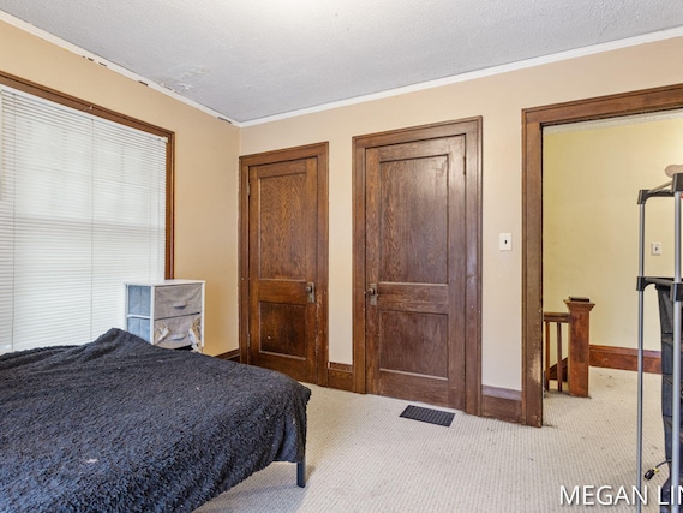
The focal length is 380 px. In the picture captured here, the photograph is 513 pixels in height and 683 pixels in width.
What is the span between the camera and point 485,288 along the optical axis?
266 cm

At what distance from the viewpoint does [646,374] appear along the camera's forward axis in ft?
11.6

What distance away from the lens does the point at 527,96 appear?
2544 millimetres

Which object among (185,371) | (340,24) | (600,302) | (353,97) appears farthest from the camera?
(600,302)

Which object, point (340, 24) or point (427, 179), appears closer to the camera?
point (340, 24)

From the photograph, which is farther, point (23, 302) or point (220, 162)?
point (220, 162)

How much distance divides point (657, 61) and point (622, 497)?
2.35 meters

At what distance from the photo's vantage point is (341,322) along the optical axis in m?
3.17

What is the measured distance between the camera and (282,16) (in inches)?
79.8

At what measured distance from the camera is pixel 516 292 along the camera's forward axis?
2.57 meters

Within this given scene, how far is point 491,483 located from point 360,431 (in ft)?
2.70

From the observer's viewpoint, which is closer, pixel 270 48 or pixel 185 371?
pixel 185 371

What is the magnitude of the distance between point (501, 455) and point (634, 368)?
2.45 meters

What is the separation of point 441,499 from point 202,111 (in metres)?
3.24

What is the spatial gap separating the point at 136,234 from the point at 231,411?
1.88 metres

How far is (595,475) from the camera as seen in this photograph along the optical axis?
1.95m

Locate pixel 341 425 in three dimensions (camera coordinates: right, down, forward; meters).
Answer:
(0.00, 1.12, 2.51)

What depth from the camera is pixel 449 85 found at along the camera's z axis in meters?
2.78

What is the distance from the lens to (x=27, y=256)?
214cm

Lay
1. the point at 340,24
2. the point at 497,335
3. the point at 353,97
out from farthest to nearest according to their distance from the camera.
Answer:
1. the point at 353,97
2. the point at 497,335
3. the point at 340,24

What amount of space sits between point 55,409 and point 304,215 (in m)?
2.29

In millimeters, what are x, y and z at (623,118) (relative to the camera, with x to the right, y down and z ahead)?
(1801, -881, 2449)

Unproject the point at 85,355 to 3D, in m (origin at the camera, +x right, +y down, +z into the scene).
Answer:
(-1.32, 0.51, 1.93)
